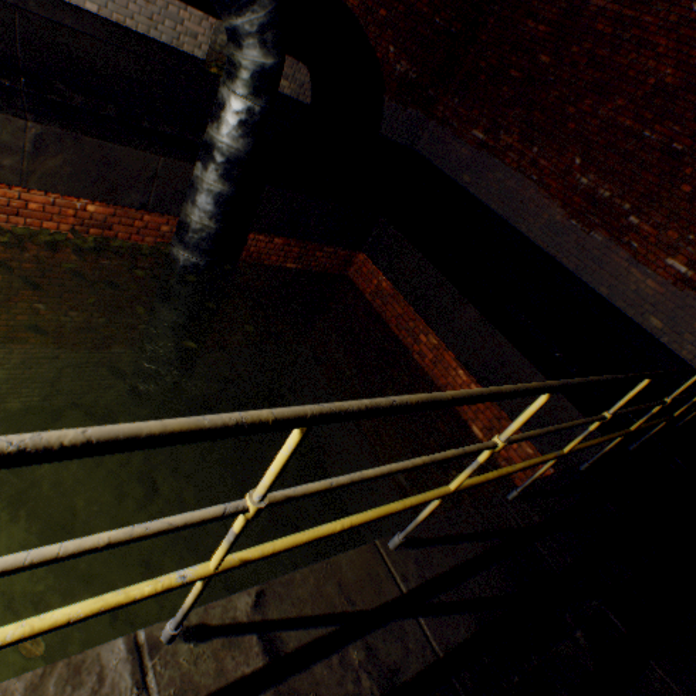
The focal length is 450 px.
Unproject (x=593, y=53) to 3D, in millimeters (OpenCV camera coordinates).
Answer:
(3814, -4609, 7223)

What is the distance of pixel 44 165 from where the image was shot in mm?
4478

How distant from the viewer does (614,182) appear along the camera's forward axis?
7.01 m

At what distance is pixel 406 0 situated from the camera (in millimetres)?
7470

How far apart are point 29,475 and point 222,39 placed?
22.4 feet

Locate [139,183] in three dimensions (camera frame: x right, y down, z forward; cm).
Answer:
(-239, -188, 509)

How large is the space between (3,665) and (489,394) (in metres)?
6.59

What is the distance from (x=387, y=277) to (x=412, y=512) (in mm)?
3664

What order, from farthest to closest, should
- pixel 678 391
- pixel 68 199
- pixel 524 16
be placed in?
1. pixel 524 16
2. pixel 68 199
3. pixel 678 391

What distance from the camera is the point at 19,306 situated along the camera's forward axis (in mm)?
5442

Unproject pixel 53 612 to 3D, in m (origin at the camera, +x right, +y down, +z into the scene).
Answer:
(-0.76, 0.68, 1.14)

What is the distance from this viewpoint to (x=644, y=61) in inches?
264

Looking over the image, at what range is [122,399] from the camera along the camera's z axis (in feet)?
24.5

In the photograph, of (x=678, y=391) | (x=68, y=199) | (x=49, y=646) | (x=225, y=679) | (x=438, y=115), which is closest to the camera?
(x=225, y=679)

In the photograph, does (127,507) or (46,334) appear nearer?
(46,334)

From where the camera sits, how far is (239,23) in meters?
4.21

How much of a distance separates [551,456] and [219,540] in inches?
240

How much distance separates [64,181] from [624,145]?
755 cm

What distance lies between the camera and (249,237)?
254 inches

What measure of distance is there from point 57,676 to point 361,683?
1161mm

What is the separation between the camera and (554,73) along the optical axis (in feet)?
25.1

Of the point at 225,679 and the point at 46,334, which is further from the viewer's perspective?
the point at 46,334

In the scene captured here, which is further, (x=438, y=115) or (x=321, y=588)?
(x=438, y=115)
